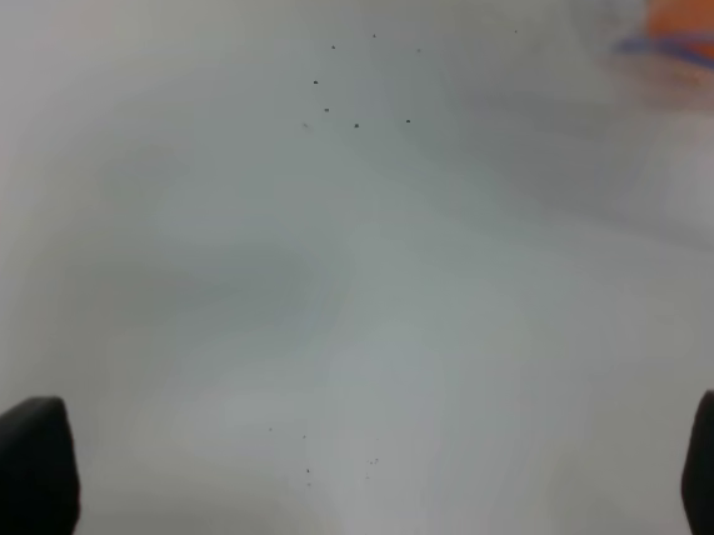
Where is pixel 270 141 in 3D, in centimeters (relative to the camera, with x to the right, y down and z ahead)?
(-5.7, -8.3, 50.3)

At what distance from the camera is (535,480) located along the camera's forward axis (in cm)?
39.6

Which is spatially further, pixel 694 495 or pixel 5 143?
pixel 5 143

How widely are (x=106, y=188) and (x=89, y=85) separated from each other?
8.5cm

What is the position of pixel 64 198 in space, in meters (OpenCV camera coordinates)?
(-0.185, -0.044, 0.483)

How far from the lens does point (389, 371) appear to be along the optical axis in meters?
0.43

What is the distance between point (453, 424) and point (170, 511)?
0.15 meters

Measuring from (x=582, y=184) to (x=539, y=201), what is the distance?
0.104 ft

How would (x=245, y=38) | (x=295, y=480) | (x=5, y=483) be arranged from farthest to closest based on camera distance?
(x=245, y=38) > (x=295, y=480) > (x=5, y=483)

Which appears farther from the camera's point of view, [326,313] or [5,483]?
[326,313]

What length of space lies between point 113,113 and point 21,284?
0.13 meters

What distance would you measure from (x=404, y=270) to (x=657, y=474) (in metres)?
0.18

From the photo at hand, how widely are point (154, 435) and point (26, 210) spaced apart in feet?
0.57

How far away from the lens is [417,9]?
1.836 ft

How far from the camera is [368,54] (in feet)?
1.76

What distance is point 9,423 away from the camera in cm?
11.2

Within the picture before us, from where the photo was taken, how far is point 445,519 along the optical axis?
1.262 ft

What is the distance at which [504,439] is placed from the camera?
40.9 centimetres

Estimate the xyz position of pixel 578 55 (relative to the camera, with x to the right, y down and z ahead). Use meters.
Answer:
(0.158, -0.151, 0.542)

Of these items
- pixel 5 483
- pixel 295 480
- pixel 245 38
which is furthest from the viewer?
pixel 245 38

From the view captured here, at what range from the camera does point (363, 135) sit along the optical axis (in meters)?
0.51

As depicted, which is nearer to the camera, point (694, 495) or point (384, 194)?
point (694, 495)

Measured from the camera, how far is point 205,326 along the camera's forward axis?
44.6cm
